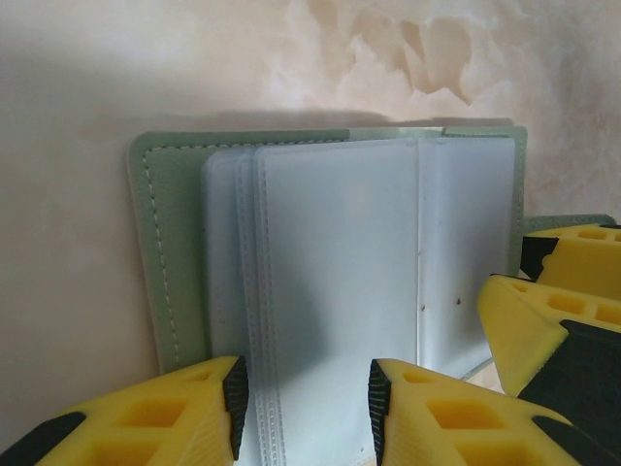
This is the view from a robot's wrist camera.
Could you tell me how far apart pixel [436, 147] and the card holder at pixel [175, 243] really are?
(A) 88 mm
(B) 135 mm
-> (A)
Quick one: pixel [70, 420] or the card holder at pixel [175, 243], which is farther out from the camera?
(A) the card holder at pixel [175, 243]
(B) pixel [70, 420]
-> (A)
Let me know the depth of pixel [436, 147].
(A) 264 mm
(B) 124 mm
(C) 59 mm
-> (B)
Which has the larger depth value, pixel [429, 88] or pixel [235, 255]?
(A) pixel [235, 255]
(B) pixel [429, 88]
-> (B)
From this vantage point, how far off is pixel [353, 59]?
(A) 109 mm
(B) 465 mm
(C) 225 mm
-> (A)
Depth check: which is nearer the camera, pixel [261, 429] or pixel [540, 43]?
(A) pixel [540, 43]
(B) pixel [261, 429]
-> (B)
